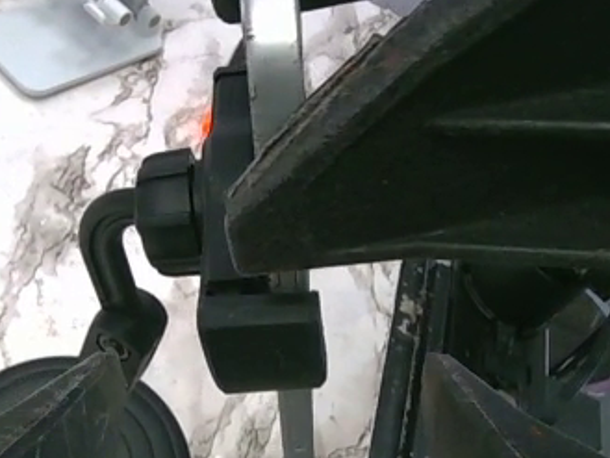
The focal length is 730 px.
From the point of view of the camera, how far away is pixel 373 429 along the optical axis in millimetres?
391

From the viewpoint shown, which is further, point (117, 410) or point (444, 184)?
point (117, 410)

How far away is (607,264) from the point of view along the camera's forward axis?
0.108 m

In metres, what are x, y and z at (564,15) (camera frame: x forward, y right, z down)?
(0.089, 0.031, -0.026)

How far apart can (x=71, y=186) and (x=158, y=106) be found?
0.092 m

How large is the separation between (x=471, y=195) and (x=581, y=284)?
1.154 ft

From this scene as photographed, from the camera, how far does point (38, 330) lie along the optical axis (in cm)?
34.9

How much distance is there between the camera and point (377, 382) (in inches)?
16.14

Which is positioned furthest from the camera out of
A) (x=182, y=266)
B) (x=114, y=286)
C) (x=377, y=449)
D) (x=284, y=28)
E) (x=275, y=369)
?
(x=377, y=449)

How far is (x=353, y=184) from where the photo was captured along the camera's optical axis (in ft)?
0.340

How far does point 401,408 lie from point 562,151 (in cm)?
32.3

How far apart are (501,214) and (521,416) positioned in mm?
30

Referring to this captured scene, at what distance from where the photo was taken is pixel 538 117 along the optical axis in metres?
0.096

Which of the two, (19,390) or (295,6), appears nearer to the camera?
(295,6)

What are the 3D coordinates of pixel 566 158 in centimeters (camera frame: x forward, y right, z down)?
(10.5, 3.7, -1.0)

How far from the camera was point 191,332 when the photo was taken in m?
0.381

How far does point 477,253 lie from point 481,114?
0.077 ft

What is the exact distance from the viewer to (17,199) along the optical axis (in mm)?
389

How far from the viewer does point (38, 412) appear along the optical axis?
0.107 m

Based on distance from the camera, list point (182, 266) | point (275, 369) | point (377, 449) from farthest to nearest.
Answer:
point (377, 449)
point (182, 266)
point (275, 369)

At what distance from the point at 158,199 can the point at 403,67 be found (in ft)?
0.253

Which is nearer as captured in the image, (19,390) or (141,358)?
(141,358)

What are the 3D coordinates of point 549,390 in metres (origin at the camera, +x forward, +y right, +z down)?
(0.449, 0.154, 0.101)
